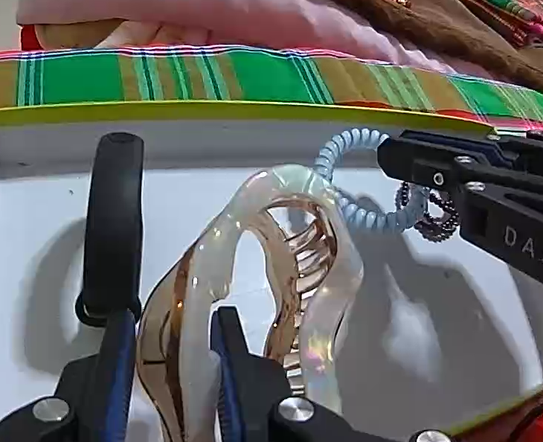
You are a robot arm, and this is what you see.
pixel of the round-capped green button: not in the image
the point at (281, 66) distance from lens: 27.0 cm
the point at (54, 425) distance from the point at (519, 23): 69.6 cm
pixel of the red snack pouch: no red snack pouch in view
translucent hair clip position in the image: (281, 257)
